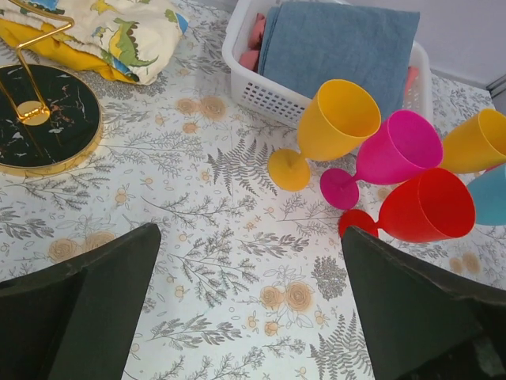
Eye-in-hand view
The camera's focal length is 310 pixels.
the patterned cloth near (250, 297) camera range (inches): 16
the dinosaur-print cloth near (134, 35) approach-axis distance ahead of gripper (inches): 14
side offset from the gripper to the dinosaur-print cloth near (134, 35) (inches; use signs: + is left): 6
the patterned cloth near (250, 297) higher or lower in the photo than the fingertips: lower
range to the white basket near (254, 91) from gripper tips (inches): 14
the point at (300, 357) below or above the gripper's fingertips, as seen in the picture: below
